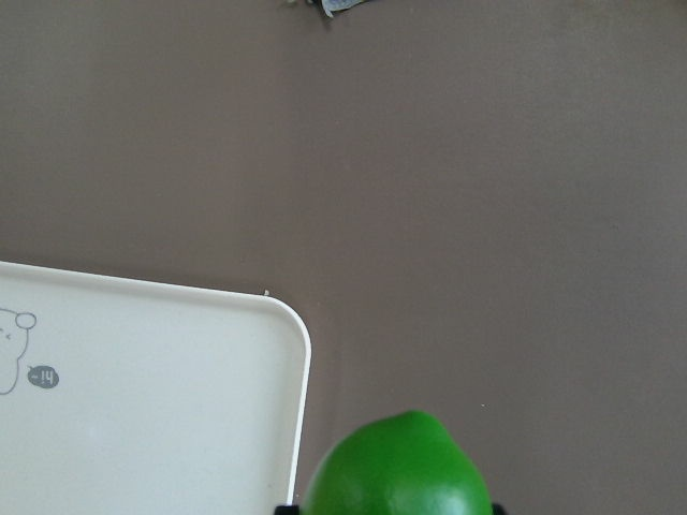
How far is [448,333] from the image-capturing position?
29.6cm

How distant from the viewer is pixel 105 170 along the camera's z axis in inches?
14.51

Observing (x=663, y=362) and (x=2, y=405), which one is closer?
(x=663, y=362)

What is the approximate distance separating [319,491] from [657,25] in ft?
1.020

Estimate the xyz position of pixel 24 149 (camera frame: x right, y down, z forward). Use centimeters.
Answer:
(-25.2, -8.4, 39.0)

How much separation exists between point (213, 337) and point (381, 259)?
0.408ft

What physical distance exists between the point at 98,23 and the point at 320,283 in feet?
0.898

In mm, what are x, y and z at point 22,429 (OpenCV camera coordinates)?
(-236, 127, 361)

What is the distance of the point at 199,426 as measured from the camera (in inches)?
12.87

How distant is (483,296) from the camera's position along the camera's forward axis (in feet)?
0.964

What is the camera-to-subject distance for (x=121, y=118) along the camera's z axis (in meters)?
0.370

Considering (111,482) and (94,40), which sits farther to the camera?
(94,40)

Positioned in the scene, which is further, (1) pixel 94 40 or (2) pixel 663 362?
(1) pixel 94 40

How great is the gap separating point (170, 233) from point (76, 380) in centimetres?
12.5

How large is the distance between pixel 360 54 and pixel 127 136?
181 mm

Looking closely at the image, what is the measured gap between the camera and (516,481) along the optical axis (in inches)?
10.98

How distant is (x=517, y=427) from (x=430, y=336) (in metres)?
0.070

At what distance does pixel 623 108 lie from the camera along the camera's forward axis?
0.286 m

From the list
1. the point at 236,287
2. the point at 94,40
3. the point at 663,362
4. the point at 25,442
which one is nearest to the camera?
the point at 663,362

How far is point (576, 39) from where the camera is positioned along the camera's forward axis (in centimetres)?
29.6

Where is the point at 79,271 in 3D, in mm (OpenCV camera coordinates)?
(-194, 12, 362)

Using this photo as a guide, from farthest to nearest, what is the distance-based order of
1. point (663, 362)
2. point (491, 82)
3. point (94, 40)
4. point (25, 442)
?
point (94, 40), point (25, 442), point (491, 82), point (663, 362)

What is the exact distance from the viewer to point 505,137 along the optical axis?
0.985ft
